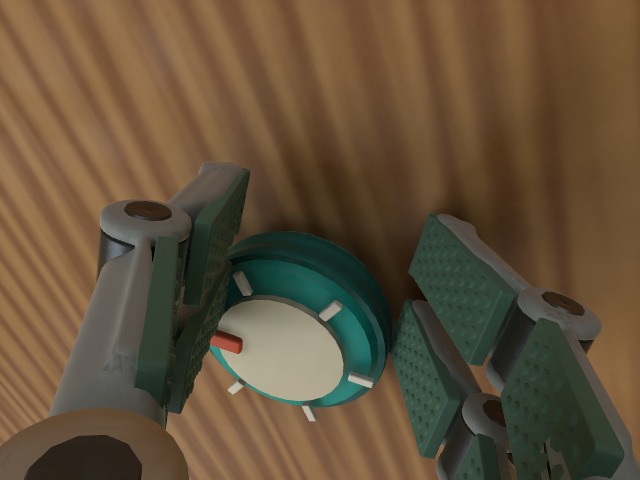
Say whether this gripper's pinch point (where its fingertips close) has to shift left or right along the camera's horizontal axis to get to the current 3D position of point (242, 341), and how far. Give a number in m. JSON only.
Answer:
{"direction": "left", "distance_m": 0.027}

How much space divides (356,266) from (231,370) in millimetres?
63

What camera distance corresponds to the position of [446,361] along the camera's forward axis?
0.12m

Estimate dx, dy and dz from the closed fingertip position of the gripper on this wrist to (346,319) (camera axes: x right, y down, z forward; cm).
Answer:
(0.6, 1.0, 1.0)

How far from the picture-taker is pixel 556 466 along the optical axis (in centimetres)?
6.2

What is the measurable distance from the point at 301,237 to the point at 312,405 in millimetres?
64

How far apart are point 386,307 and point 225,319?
0.05 m

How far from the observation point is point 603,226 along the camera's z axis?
126 millimetres

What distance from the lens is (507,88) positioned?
11.5 centimetres

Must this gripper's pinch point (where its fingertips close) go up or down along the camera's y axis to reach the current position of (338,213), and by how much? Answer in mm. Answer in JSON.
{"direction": "up", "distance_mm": 23}

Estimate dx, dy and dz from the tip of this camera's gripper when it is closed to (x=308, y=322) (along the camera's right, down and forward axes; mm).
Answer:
(-5, 11, 9)

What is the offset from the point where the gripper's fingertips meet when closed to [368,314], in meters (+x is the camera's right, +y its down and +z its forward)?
(0.013, 0.008, 0.011)

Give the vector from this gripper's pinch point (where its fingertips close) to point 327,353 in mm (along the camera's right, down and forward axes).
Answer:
(1, 21, 13)

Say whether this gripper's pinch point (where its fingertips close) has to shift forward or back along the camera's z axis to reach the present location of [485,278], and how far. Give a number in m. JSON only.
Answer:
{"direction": "back", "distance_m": 0.028}

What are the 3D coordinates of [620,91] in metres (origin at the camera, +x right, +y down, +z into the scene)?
(0.072, -0.036, 0.109)

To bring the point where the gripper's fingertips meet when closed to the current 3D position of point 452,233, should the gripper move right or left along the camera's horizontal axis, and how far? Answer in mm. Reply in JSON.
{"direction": "right", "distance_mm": 34}

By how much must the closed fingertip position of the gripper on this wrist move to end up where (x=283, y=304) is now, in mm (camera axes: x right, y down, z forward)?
(-13, 5, 9)

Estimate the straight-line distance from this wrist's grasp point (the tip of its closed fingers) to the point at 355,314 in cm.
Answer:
1.5

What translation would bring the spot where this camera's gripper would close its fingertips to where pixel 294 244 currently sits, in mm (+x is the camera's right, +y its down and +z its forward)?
(-10, -13, 14)

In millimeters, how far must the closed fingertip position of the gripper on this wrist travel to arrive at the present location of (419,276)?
28
